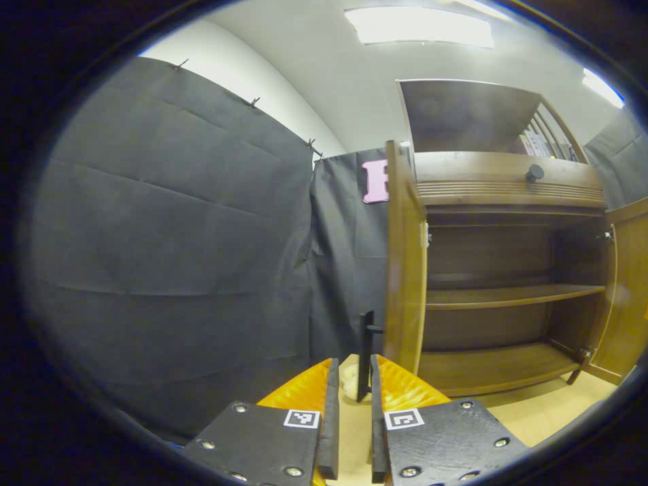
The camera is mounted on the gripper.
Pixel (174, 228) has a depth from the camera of 68.0 centimetres.
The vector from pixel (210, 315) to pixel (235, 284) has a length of 19.5 centimetres.
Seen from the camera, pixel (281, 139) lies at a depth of 132.4 centimetres.
